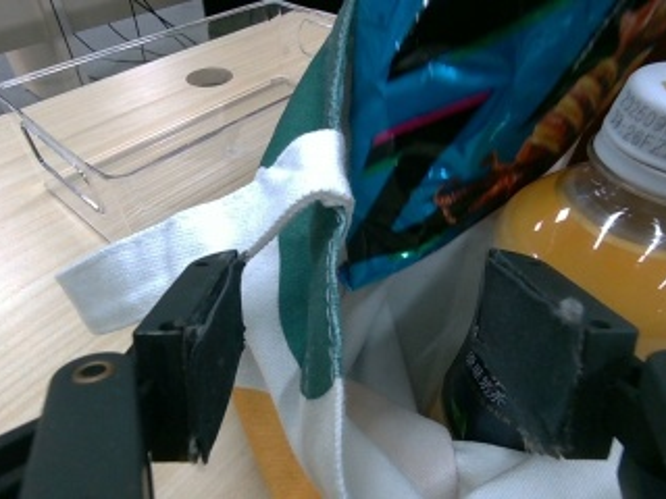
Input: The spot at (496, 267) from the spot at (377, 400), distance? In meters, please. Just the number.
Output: 0.101
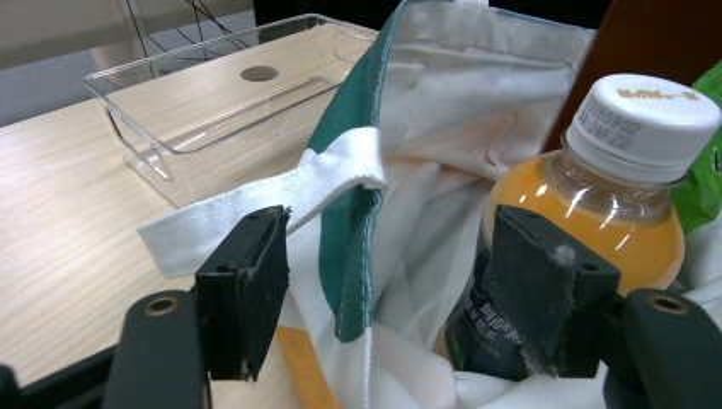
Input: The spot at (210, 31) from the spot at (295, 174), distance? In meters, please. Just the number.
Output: 1.829
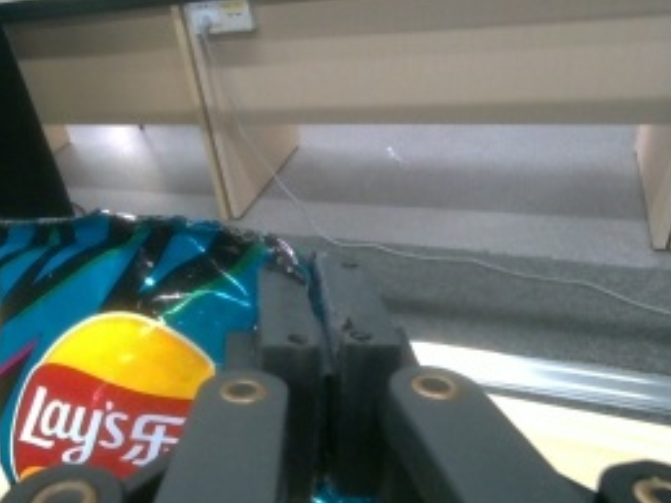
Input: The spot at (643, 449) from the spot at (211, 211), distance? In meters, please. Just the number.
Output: 1.669
